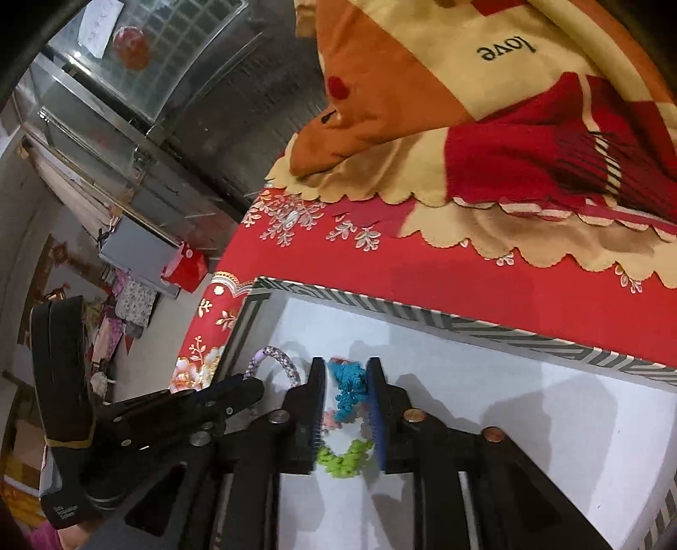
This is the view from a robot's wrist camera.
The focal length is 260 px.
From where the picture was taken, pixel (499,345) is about 12.0 cm away.
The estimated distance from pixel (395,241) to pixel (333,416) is 13.4 cm.
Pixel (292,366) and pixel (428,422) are 12.1 cm apart.
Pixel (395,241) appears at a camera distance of 19.4 cm.
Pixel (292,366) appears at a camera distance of 17.8 cm.
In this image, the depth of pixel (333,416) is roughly 15.5 cm.
